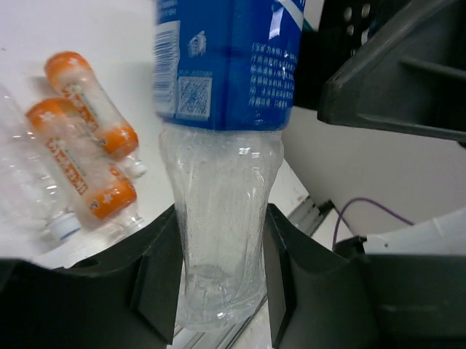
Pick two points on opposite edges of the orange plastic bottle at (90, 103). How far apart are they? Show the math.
Actual span ≈ 22.1 cm
Edges: (56, 53), (139, 176)
Apparent span = √((139 - 56)² + (176 - 53)²) = 148 px
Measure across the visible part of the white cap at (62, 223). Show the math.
Actual span ≈ 2.7 cm
Edges: (58, 216), (69, 236)
Apparent span = √((69 - 58)² + (236 - 216)²) = 23 px
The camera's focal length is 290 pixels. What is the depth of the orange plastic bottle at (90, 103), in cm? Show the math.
Depth = focal length × actual span / apparent span = 290 × 22.1 / 148 = 43.3 cm
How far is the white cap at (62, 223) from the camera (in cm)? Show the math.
Depth = focal length × actual span / apparent span = 290 × 2.7 / 23 = 34.0 cm
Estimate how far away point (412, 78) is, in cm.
9.4
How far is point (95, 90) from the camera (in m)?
0.424
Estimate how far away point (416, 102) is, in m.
0.095
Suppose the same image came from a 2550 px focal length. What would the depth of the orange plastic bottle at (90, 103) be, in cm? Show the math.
Depth = focal length × actual span / apparent span = 2550 × 22.1 / 148 = 380.8 cm
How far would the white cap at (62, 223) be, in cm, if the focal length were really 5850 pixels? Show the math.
Depth = focal length × actual span / apparent span = 5850 × 2.7 / 23 = 686.7 cm
